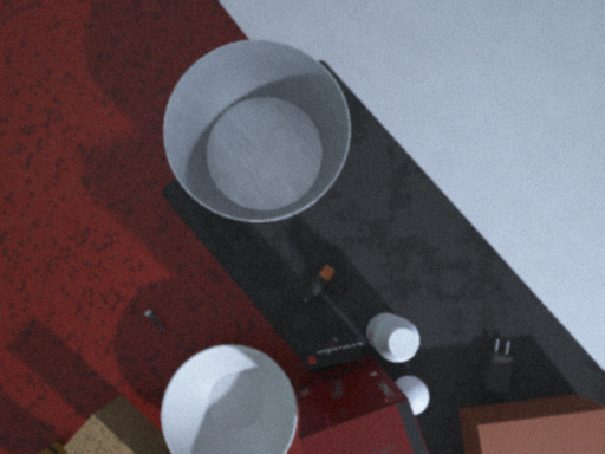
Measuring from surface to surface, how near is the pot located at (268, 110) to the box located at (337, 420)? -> 18 centimeters
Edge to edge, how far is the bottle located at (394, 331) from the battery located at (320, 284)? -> 7 centimeters
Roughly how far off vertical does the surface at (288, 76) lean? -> 15°
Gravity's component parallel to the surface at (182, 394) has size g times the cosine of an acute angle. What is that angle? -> 35°
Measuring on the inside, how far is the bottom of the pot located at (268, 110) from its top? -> 10 centimeters
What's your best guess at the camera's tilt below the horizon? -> 84°
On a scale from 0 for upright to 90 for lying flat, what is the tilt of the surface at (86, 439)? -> 90°
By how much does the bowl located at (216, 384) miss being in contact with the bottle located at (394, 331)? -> 10 centimeters
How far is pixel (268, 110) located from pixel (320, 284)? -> 23 centimeters
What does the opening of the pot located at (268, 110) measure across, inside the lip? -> 20 centimeters
